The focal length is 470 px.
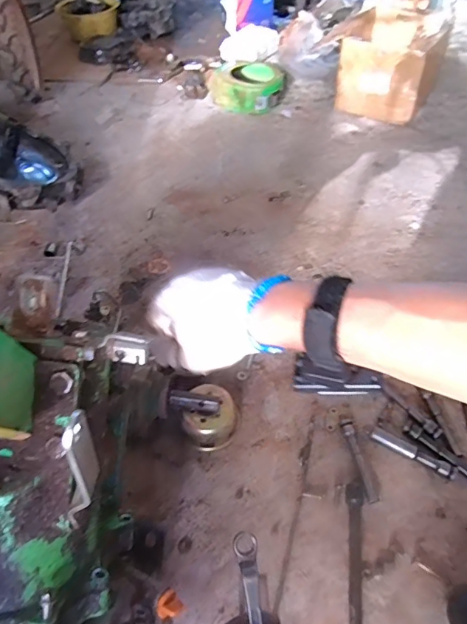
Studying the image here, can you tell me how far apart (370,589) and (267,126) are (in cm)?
129.8

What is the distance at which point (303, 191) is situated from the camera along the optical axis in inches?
48.83

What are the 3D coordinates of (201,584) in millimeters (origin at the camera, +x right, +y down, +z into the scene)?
(-43, 363, 614)

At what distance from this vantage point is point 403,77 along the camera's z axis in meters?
1.387

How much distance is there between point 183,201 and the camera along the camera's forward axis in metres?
1.179

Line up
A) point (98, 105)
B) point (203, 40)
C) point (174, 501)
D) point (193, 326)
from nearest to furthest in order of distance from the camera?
point (193, 326)
point (174, 501)
point (98, 105)
point (203, 40)

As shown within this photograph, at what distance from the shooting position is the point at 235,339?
1.315 feet

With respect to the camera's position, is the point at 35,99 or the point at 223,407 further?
the point at 35,99

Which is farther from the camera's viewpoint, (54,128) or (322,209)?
(54,128)

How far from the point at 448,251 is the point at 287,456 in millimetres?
661

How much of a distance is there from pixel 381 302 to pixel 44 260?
2.877 feet

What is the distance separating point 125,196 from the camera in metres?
1.185

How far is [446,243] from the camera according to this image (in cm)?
111.5

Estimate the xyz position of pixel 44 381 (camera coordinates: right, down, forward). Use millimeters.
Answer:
(-146, 54, 356)

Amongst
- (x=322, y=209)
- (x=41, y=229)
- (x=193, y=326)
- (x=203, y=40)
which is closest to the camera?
(x=193, y=326)

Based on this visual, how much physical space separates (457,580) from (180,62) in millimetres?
1744

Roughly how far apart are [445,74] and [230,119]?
0.917 meters

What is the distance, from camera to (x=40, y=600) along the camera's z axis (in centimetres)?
36.3

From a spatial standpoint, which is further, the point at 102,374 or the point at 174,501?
the point at 174,501

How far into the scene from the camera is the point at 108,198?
118.1 centimetres

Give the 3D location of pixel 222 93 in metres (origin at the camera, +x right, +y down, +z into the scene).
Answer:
(-0.037, -0.711, 1.531)

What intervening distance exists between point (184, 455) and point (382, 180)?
3.146ft

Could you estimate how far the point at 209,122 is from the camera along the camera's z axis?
4.772 ft
